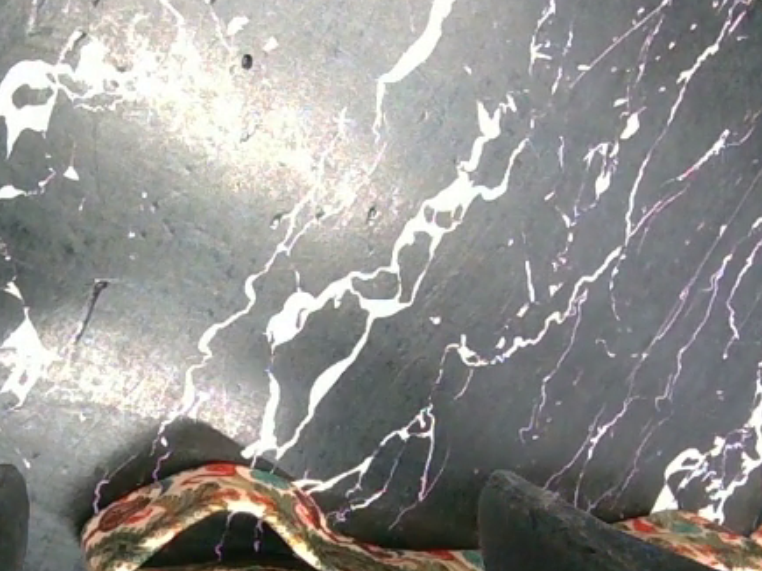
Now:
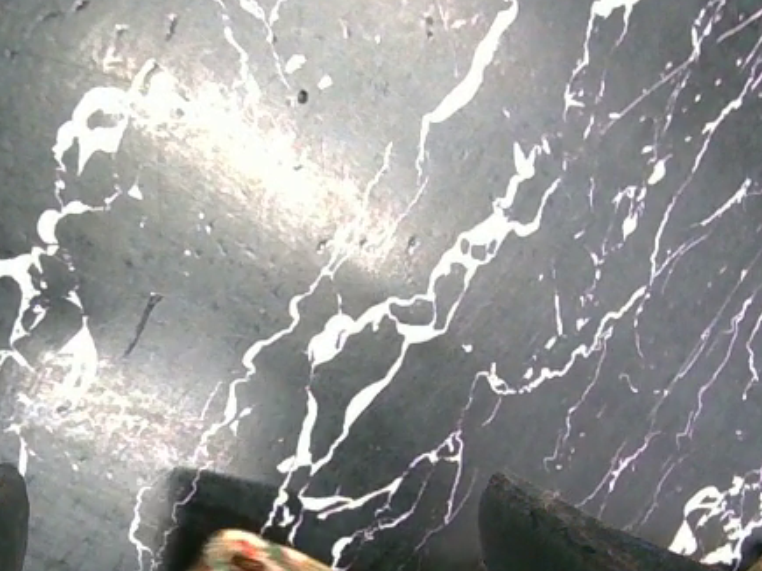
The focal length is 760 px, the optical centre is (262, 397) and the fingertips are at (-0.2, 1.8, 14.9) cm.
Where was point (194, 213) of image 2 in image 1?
[136, 192]
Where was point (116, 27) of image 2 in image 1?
out of view
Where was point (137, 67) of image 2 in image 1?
[64, 37]
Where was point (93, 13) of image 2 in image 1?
out of view
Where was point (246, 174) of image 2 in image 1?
[190, 148]
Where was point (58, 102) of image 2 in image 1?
out of view
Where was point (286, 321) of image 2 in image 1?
[241, 302]
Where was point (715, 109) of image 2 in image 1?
[690, 56]
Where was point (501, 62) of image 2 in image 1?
[461, 14]
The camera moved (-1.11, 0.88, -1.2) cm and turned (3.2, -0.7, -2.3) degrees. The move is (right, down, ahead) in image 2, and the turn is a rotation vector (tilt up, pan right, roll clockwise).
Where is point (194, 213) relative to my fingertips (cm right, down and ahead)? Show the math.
In image 1: (136, 192)
Lens distortion: small
Corrected for the turn = (136, 192) rotated by (-3.2, 0.7, 2.3) degrees = (155, 233)
Parallax in x = 155 − 194 = -39 px
Pixels from centre = 155 − 262 = -107 px
Depth = (focal length × move right − pixels from centre × move ahead) ÷ parallax = (760 × (-1.11) − (-107) × (-1.2)) ÷ (-39) = (-843.6 − 128.4) ÷ (-39) = -972 ÷ (-39) = 24.9 cm
Right of the camera = (x − centre x) × depth ÷ focal length = (194 − 262) × 24.9 ÷ 760 = -2.2 cm
Down from the camera = (y − centre y) × depth ÷ focal length = (213 − 397) × 24.9 ÷ 760 = -6.0 cm
From the fingertips = (right, down, depth) − fingertips = (-2.2, -6.0, 24.9) − (-0.2, 1.8, 14.9) = (-2.0, -7.8, 10.0) cm
Is that point where the fingertips would close? no
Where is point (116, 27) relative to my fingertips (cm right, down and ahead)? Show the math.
In image 1: out of view, so can't triangulate
Estimated depth ≈ 22.0 cm
Right of the camera = (x − centre x) × depth ÷ focal length = (116 − 262) × 22.0 ÷ 760 = -4.2 cm
Down from the camera = (y − centre y) × depth ÷ focal length = (27 − 397) × 22.0 ÷ 760 = -10.7 cm
From the fingertips = (right, down, depth) − fingertips = (-4.2, -10.7, 22.0) − (-0.2, 1.8, 14.9) = (-4.0, -12.5, 7.1) cm
Is that point where the fingertips would close? no
